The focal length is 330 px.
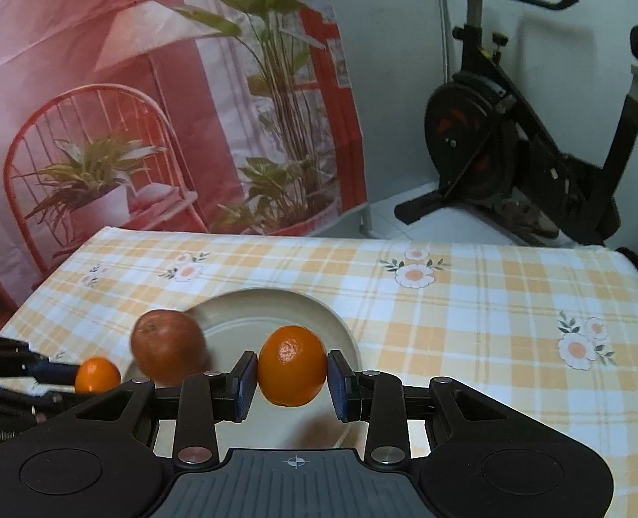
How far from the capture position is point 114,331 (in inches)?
12.58

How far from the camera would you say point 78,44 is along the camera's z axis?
415mm

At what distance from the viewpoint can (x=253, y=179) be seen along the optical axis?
80.2 cm

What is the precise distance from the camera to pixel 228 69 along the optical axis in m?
0.642

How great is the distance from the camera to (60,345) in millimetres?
313

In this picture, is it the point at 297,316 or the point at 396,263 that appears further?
the point at 396,263

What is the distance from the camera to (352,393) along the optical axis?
98 millimetres

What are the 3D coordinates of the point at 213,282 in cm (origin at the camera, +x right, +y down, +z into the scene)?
(-12.1, 2.6, 36.2)

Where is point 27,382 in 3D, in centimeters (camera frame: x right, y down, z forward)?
(-36.4, 14.8, 26.5)

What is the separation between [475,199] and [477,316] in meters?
1.075

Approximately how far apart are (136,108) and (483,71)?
1.014 m

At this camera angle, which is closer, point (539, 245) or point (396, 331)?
point (396, 331)

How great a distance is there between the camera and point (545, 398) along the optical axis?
17.7 centimetres

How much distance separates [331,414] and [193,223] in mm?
667

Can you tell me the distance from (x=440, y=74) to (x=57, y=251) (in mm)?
1538

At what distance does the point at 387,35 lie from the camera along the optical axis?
3.520ft

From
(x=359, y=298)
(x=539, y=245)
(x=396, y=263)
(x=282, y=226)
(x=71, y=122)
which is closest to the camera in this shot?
(x=359, y=298)

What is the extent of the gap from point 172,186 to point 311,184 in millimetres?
378

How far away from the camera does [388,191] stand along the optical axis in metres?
1.437

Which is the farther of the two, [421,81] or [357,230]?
[421,81]

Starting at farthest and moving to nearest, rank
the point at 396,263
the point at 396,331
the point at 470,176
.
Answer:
the point at 470,176, the point at 396,263, the point at 396,331

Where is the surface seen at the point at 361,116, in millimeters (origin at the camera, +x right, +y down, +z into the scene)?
(175, -566, 1205)

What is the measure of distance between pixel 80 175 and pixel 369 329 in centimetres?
65.7
